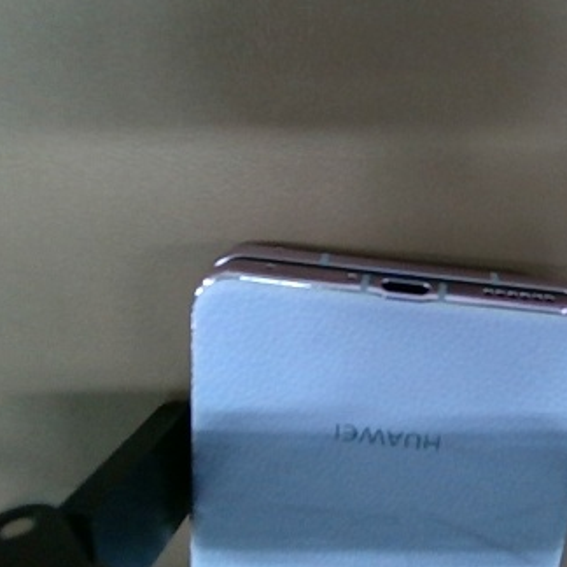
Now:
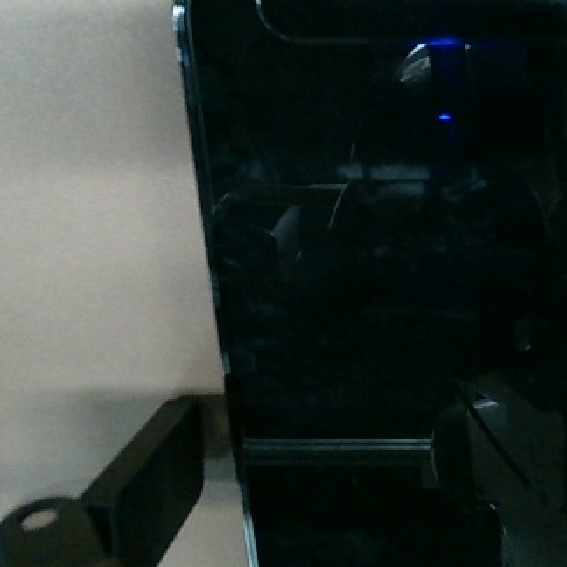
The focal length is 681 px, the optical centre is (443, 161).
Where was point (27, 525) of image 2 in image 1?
on the gripper
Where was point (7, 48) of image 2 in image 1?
out of view
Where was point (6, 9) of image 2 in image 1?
out of view
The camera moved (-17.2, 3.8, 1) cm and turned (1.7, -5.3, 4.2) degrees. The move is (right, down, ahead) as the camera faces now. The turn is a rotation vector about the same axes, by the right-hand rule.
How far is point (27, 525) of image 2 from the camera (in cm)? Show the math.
In image 1: it moves with the camera, so can't triangulate
Depth by eye ≈ 10.2 cm
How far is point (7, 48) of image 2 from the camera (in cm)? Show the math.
In image 1: out of view, so can't triangulate
Depth by eye ≈ 12.3 cm
